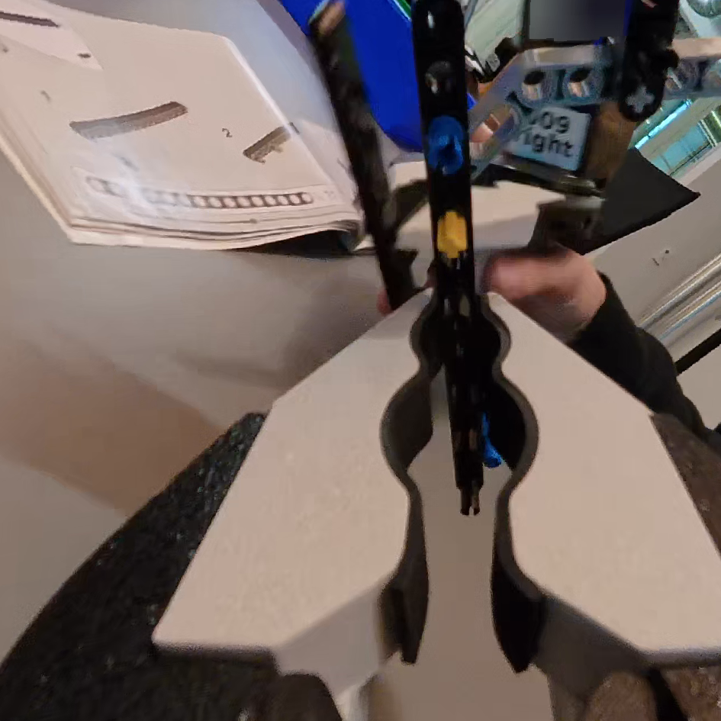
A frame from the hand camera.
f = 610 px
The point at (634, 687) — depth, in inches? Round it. 2 inches
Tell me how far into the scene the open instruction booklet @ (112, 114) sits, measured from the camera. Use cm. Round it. 27 centimeters
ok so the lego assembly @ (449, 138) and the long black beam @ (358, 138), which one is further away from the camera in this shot The long black beam
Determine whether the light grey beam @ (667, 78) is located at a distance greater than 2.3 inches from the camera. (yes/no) Yes
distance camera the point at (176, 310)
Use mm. 218 millimeters
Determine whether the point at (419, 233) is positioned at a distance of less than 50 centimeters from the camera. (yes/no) Yes
